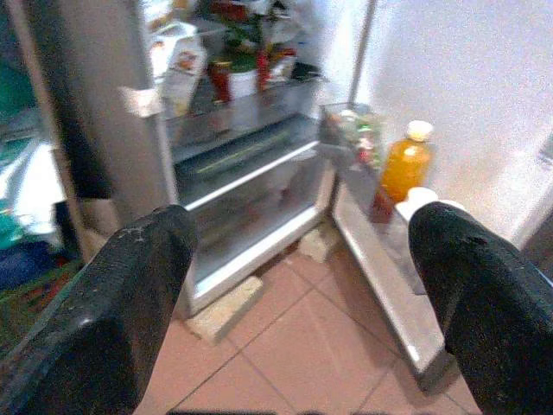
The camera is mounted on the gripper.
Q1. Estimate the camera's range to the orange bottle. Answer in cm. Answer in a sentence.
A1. In camera coordinates, the orange bottle has a depth of 53.9 cm.

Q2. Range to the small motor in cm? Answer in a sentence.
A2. I'd need a view that shows the small motor, and this one doesn't.

